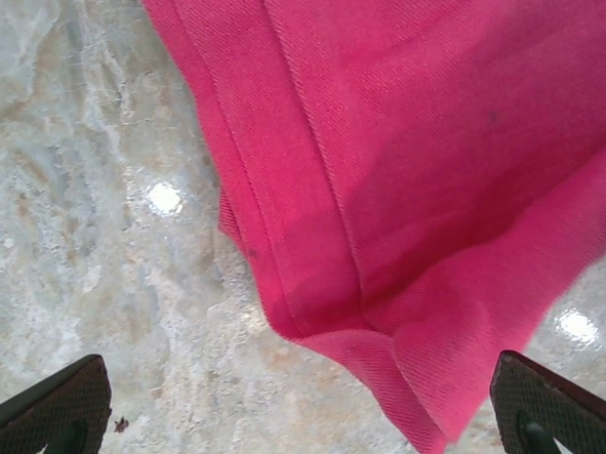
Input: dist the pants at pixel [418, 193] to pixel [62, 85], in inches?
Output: It comes to 7.0 inches.
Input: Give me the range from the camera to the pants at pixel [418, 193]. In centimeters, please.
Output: 20.3 centimeters, roughly.
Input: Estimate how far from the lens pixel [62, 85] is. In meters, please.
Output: The camera is 0.183 meters from pixel [62, 85].
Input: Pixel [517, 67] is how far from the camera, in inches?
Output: Roughly 7.6 inches from the viewpoint.
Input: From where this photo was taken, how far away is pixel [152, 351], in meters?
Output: Roughly 0.221 meters.
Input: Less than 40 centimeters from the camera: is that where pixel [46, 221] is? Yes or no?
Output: yes
